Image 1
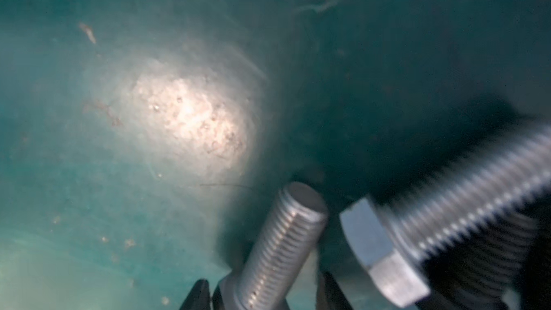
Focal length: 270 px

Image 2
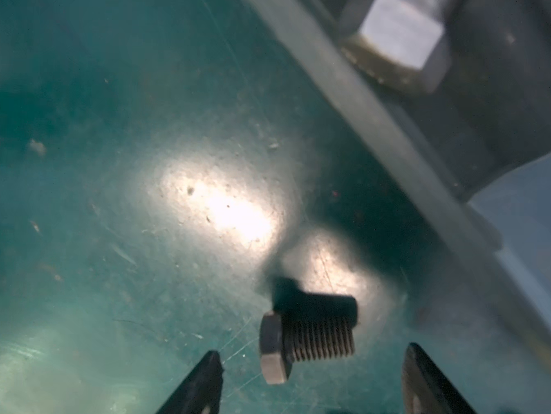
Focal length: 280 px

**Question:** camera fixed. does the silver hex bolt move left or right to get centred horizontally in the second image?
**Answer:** left

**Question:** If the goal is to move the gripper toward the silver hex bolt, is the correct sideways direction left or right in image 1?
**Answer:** right

